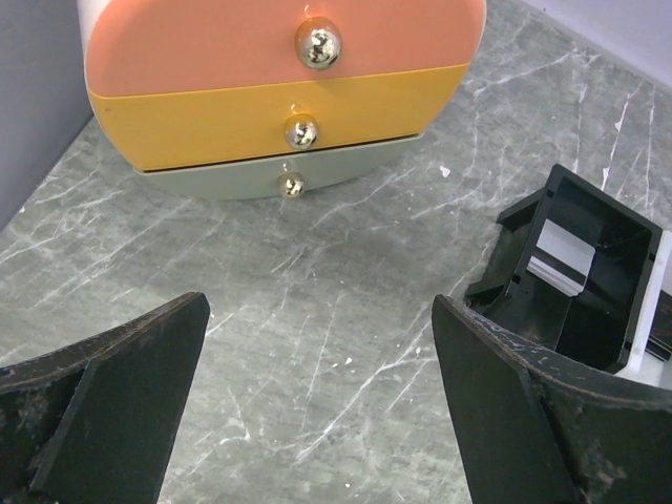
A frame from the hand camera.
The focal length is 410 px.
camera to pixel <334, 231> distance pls I'd say 397 mm.
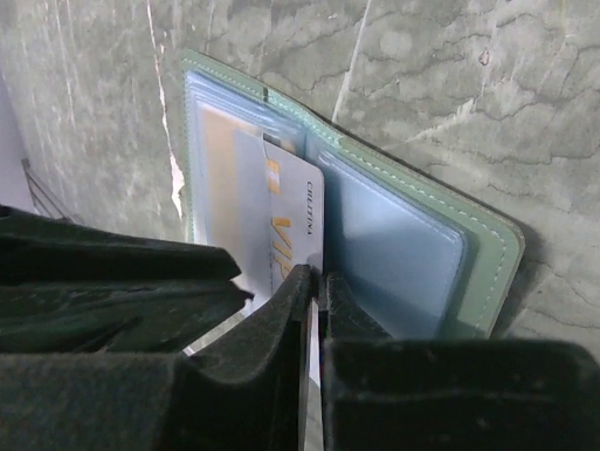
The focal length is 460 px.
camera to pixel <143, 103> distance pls I'd say 261 mm.
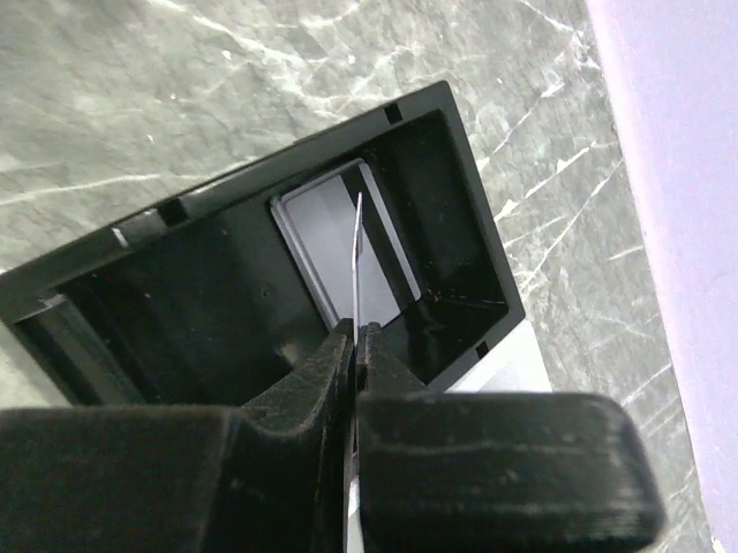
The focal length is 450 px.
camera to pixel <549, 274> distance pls I'd say 364 mm.
